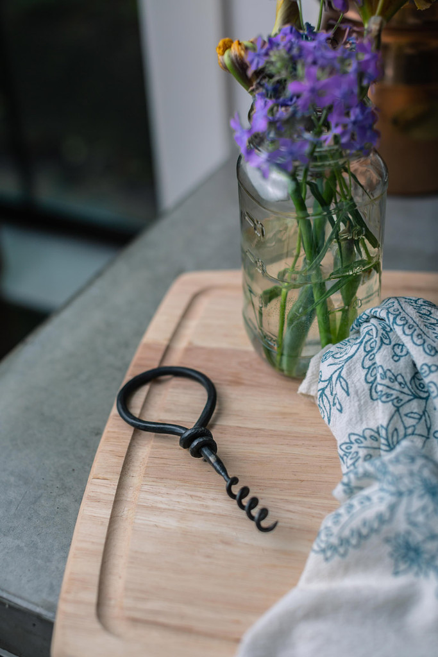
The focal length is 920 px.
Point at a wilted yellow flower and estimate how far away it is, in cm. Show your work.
Location: (235, 59)
Edge pixels: (224, 38), (249, 88)
Span in pixels = sqrt((249 - 224)**2 + (88 - 38)**2) = 56 px
Actual span ~ 3.2 cm
Distance = focal length * actual span / span in pixels = 920 * 3.2 / 56 = 52.6 cm
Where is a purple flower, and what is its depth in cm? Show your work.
Location: (313, 90)
Edge pixels: (291, 92), (336, 87)
Span in pixels = sqrt((336 - 291)**2 + (92 - 87)**2) = 45 px
Actual span ~ 2.4 cm
Distance = focal length * actual span / span in pixels = 920 * 2.4 / 45 = 49.1 cm
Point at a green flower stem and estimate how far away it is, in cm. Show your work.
Location: (310, 259)
Edge pixels: (294, 178), (328, 344)
Span in pixels = sqrt((328 - 294)**2 + (344 - 178)**2) = 169 px
Actual span ~ 10.5 cm
Distance = focal length * actual span / span in pixels = 920 * 10.5 / 169 = 57.2 cm
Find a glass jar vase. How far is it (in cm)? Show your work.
Location: (310, 253)
Edge pixels: (280, 371), (333, 153)
Span in pixels = sqrt((333 - 280)**2 + (371 - 153)**2) = 224 px
Actual span ~ 14.6 cm
Distance = focal length * actual span / span in pixels = 920 * 14.6 / 224 = 60.0 cm
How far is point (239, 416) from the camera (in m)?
0.63
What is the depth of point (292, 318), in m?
0.60
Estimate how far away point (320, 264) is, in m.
0.58
